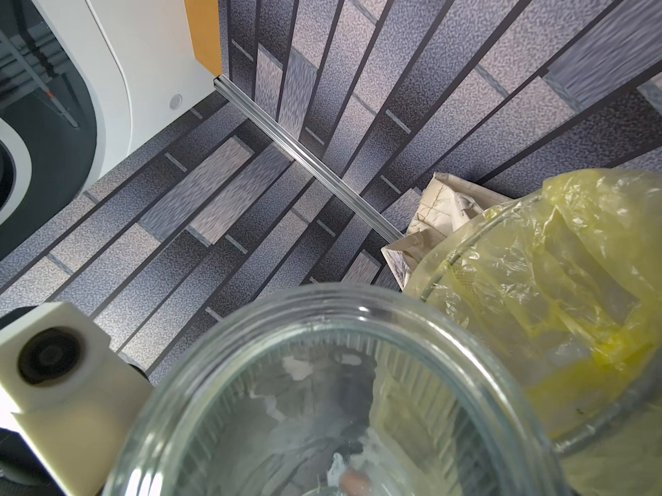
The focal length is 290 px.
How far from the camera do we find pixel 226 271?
30.96 inches

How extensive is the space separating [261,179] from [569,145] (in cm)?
73.6

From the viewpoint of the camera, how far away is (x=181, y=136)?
0.833 meters

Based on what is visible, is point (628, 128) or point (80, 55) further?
point (80, 55)

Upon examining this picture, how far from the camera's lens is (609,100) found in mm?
414

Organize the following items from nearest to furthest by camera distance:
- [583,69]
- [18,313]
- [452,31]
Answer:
[18,313] → [583,69] → [452,31]

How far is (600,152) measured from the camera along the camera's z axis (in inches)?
18.26

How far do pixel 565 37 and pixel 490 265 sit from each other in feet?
1.118

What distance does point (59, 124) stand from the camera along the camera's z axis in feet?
5.878

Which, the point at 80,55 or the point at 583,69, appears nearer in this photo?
the point at 583,69

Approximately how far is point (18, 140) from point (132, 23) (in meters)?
0.906

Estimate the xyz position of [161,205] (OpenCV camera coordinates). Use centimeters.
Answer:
(-45.7, -10.7, 77.3)

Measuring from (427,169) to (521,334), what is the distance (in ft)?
1.577

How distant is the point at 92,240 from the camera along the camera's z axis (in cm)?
70.4

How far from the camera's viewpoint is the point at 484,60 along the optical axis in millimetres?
469

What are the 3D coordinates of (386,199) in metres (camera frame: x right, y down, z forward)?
(0.170, -0.138, 0.868)

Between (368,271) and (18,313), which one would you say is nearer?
(18,313)

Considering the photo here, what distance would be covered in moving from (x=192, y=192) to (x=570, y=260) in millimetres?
833

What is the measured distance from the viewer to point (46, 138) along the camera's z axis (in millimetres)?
1771

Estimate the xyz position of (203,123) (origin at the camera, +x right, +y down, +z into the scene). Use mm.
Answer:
(-383, -349, 861)

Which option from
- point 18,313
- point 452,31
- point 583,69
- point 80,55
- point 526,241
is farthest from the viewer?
point 80,55

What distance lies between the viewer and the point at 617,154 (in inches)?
17.78

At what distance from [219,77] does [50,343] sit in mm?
994
